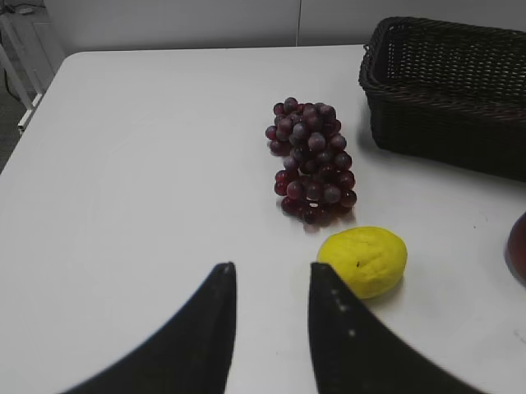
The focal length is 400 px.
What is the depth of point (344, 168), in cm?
41.1
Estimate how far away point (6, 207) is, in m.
0.451
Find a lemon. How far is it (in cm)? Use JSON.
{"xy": [365, 261], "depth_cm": 32.5}
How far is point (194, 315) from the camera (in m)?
0.086
